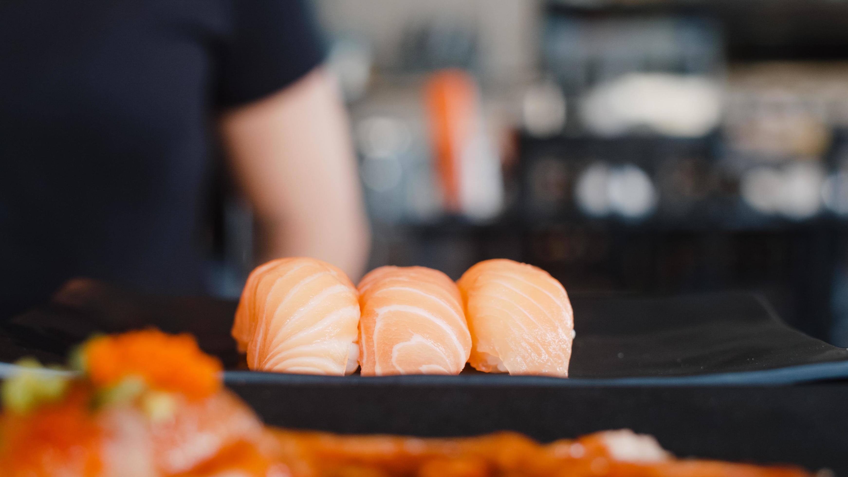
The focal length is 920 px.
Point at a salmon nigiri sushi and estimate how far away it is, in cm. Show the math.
Position in the image: (299, 318)
Opposite edges: (241, 299), (356, 338)
Size in pixels = sqrt((356 - 241)^2 + (338 - 299)^2) = 121 px
Real size: about 3.8 cm
Depth = focal length * real size / size in pixels = 920 * 3.8 / 121 = 28.9 cm
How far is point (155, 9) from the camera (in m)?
0.414
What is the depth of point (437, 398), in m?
0.229
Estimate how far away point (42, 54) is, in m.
0.398
